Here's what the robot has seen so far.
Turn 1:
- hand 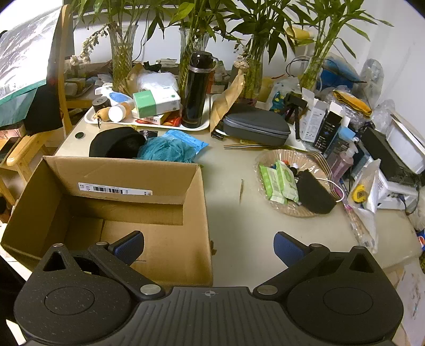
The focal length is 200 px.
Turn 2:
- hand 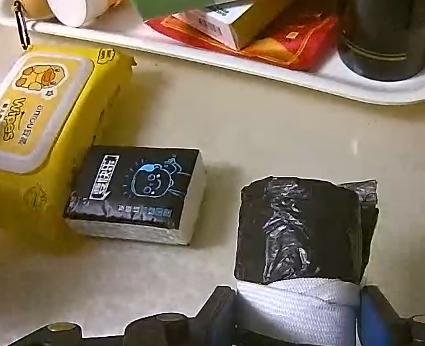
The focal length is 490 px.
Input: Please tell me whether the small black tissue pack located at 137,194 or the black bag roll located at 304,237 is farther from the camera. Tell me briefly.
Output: The small black tissue pack lies farther out.
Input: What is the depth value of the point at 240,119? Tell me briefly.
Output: 31.2 cm, roughly.
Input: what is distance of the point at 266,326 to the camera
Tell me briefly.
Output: The point at 266,326 sits about 12.9 cm away.
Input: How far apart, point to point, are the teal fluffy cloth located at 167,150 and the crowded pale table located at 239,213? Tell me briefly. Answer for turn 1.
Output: Looks like 20.5 cm.
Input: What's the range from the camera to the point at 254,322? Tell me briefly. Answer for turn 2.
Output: Estimated at 13.1 cm.
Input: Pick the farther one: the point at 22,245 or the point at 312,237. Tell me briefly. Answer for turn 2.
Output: The point at 22,245, it's more distant.
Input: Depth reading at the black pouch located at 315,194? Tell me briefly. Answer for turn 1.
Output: It's 44.0 cm away.
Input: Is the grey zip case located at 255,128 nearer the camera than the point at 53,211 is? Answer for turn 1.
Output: No.
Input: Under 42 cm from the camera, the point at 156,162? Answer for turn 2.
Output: Yes.
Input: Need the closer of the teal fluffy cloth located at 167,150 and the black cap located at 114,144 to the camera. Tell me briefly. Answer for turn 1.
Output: the black cap
